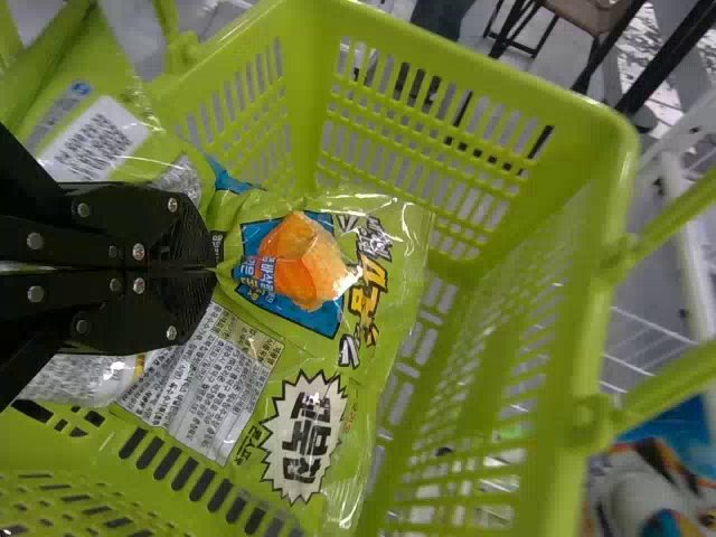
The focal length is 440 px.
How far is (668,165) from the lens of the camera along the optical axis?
0.30 m

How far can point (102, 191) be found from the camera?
0.12 meters

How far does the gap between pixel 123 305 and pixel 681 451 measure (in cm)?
39.3

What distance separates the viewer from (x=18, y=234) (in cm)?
8.9

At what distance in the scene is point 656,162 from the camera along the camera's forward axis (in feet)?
1.03

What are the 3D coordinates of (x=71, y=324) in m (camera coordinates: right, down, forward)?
(-0.071, 0.014, 0.106)

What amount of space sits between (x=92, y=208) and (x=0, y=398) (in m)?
0.05

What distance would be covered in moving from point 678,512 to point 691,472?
30 mm

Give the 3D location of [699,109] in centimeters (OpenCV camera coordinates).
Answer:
(22.0, -10.3, 28.6)

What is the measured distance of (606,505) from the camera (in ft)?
1.16

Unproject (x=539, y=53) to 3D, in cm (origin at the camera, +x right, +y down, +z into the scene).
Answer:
(99.1, -119.7, 245.2)

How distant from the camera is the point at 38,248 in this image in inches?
3.69

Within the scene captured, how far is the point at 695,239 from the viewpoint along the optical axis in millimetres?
252

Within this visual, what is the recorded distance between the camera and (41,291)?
9.4 cm

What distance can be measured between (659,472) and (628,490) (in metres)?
0.03

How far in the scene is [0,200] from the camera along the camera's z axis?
99 mm
